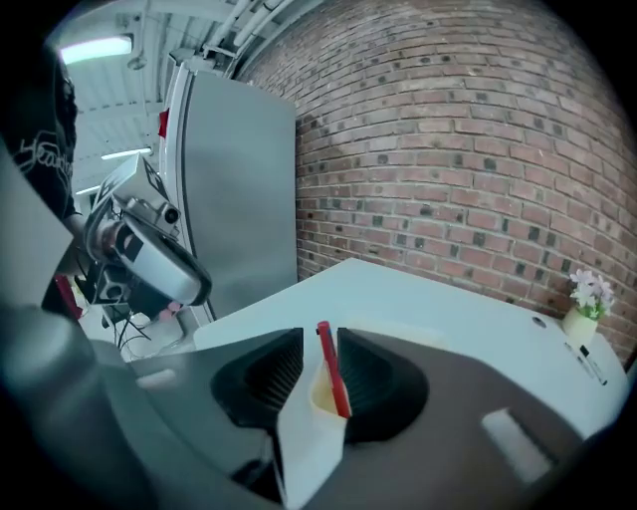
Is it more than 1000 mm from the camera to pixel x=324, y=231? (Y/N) N.
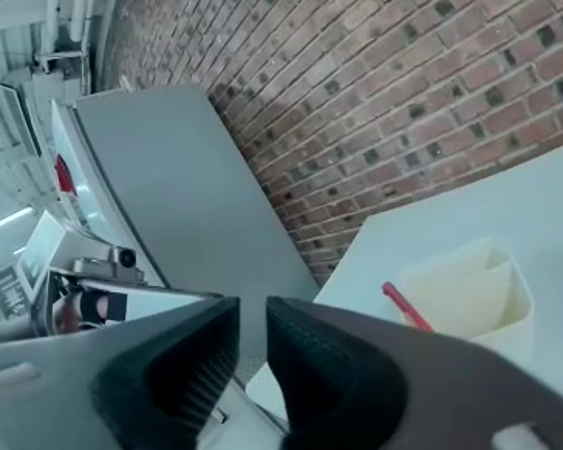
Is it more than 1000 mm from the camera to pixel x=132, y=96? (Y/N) N.
